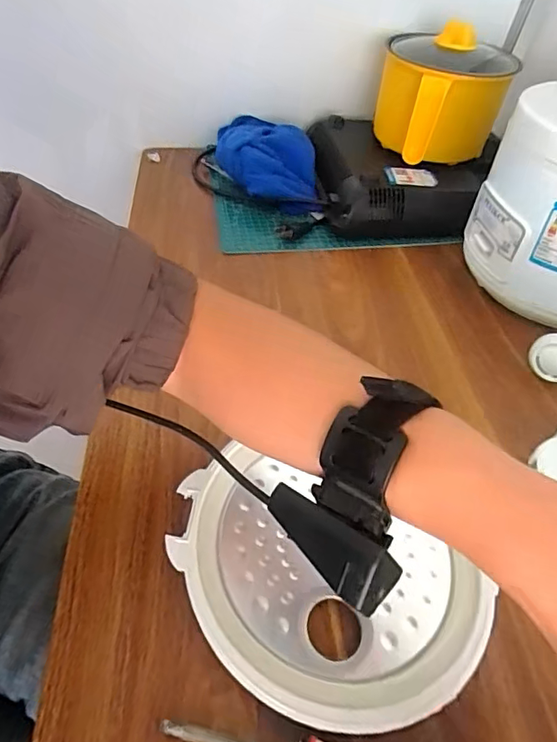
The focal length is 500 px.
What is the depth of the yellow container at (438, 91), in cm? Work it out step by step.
Endpoints: (382, 69), (521, 68)
True size ≈ 18.6 cm
Size in the image = √((521 - 382)² + (69 - 68)²) = 139 px
Depth = focal length × true size / size in the image = 500 × 18.6 / 139 = 66.9 cm
